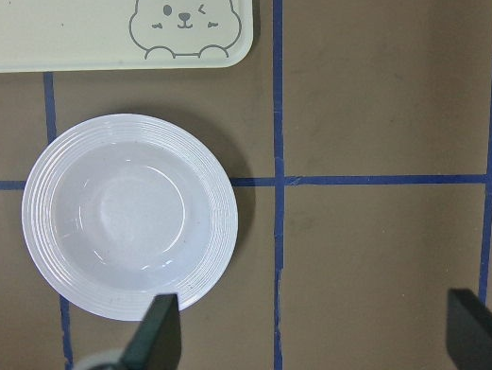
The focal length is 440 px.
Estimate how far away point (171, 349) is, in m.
0.136
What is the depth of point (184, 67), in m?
0.466
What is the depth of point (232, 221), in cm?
46.4
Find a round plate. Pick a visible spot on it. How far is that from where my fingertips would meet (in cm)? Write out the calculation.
Where the fingertips would meet: at (309, 301), depth ≈ 16.0 cm
Round plate: at (129, 214), depth ≈ 48.3 cm
Forward = object depth − fingertip depth = 48.3 − 16.0 = 32.3 cm
Right of the fingertips ≈ -17.4 cm
Down from the fingertips ≈ 2.1 cm
Total distance = √(forward² + right² + down²) = √(32.3² + (-17.4)² + 2.1²) = 36.7 cm
